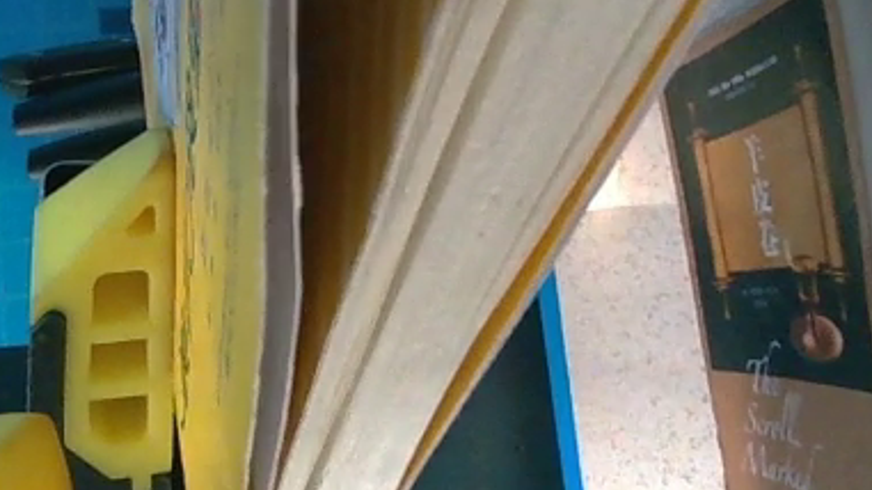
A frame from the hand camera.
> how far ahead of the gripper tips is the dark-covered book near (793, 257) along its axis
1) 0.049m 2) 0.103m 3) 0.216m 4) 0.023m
3
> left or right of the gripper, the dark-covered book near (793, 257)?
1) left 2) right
2
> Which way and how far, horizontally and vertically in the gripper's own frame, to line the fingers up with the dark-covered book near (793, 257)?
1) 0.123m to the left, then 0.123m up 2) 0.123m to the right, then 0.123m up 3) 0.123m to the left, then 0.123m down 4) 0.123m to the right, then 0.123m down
4
